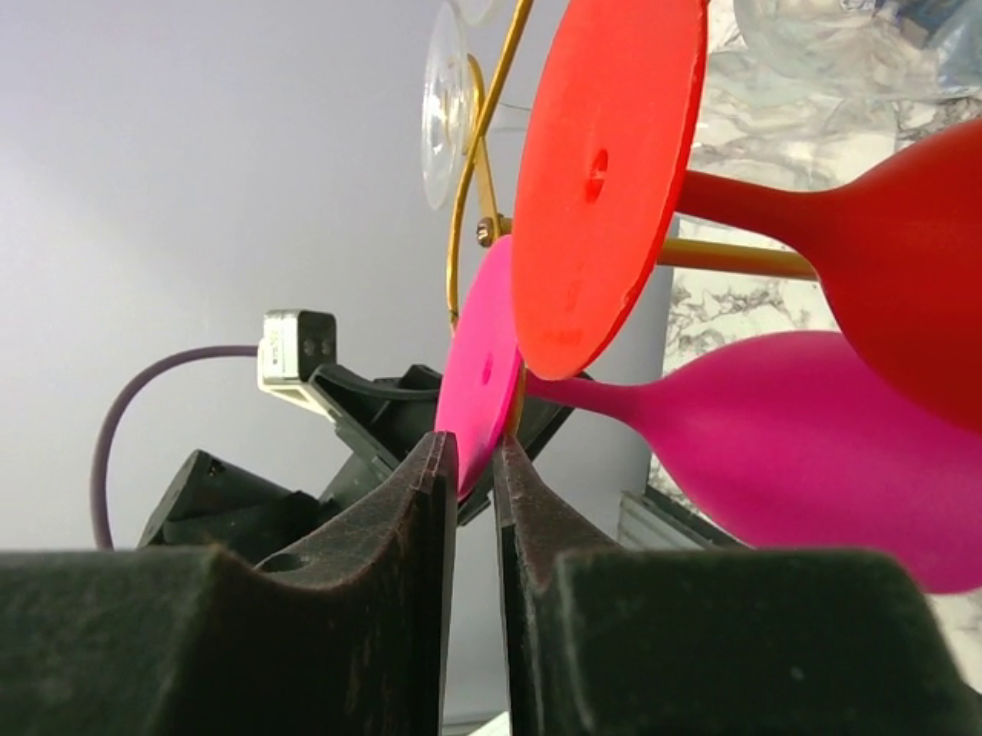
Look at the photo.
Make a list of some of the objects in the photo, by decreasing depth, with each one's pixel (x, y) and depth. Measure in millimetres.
- clear wine glass: [450, 111], 221 mm
- gold metal rack: [688, 253], 210 mm

